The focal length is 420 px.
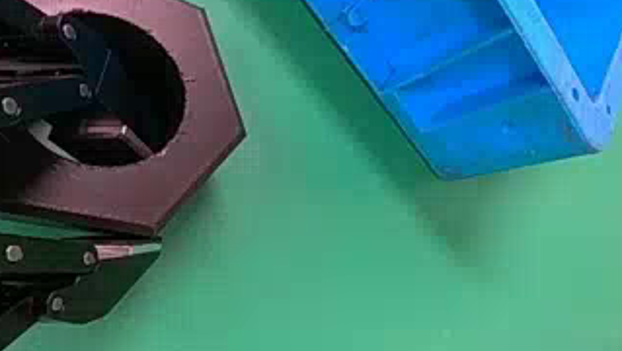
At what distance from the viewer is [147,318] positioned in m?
0.17

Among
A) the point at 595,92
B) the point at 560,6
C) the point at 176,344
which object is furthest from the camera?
the point at 560,6

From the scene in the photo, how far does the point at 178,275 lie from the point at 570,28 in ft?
0.98

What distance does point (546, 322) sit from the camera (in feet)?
0.99

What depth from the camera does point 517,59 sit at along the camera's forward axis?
0.654 ft

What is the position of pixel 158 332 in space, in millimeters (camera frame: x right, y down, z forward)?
(-61, 64, 170)

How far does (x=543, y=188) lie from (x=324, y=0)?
225 mm

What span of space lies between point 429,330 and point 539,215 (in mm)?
145

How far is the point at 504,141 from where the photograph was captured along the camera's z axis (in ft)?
0.75

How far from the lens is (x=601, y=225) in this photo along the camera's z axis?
14.30 inches

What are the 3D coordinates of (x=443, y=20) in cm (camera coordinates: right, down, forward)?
(6.6, -7.7, 21.0)

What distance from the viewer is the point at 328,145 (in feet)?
0.75

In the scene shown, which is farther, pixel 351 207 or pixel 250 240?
pixel 351 207

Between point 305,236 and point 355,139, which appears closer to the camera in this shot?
point 305,236

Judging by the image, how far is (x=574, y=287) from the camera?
0.33 metres

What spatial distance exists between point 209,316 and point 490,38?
0.595ft

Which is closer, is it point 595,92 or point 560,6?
point 595,92

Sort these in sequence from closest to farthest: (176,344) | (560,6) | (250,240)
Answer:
(176,344)
(250,240)
(560,6)

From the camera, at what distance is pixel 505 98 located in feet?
0.68

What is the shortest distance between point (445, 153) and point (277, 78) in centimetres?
11.2

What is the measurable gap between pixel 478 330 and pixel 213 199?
0.19 meters

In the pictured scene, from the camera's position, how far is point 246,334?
0.19 metres

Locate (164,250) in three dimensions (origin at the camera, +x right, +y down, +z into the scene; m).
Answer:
(-0.061, 0.031, 0.177)
